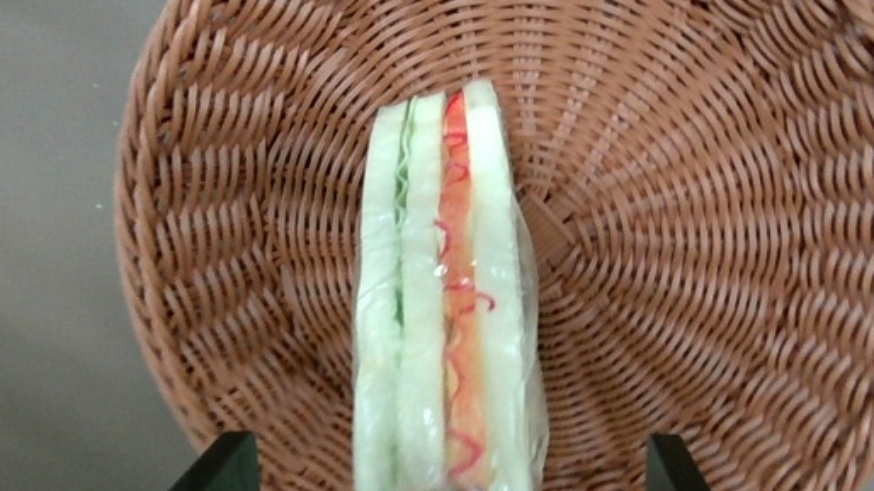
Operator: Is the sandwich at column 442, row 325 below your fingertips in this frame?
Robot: no
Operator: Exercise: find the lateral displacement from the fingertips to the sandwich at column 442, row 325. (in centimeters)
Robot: left: 0.5
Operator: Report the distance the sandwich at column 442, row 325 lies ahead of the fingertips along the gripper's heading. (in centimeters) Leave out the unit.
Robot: 2.2
